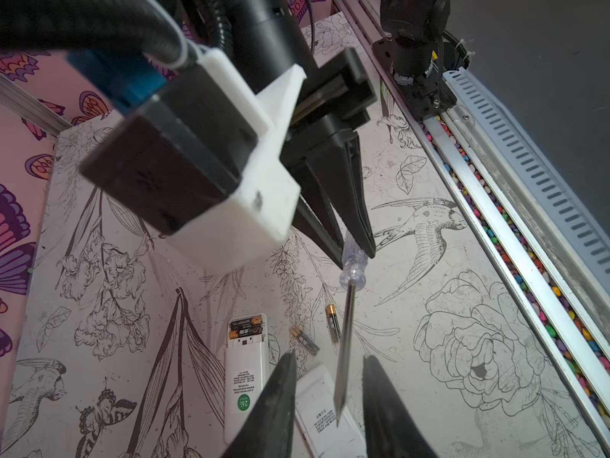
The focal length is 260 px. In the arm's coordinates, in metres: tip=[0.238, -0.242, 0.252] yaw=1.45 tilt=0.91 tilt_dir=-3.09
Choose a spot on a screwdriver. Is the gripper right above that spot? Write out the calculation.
Screwdriver: at (353, 255)
Going straight down, the gripper lands at: (369, 356)
Error right in the picture ≈ 0.007 m (as if seen from straight overhead; perspective puts the point's pixel left of the landing spot)
Error up in the picture ≈ 0.058 m
Picture right, in the arm's axes = (cos(yaw), sin(yaw)) = (cos(1.45), sin(1.45)) = (0.121, 0.993)
Picture up, in the arm's axes = (-sin(yaw), cos(yaw)) = (-0.993, 0.121)
Move = error right × picture right + error up × picture up = 0.007 × (0.121, 0.993) + 0.058 × (-0.993, 0.121) = (-0.057, 0.014) m
Target = tip + move = (0.238, -0.242) + (-0.057, 0.014) = (0.181, -0.228) m
Distance to move = √((-0.057)² + 0.014²) = 0.059 m
Lined up (within 0.02 m)? 0.059 ≥ 0.02, so no
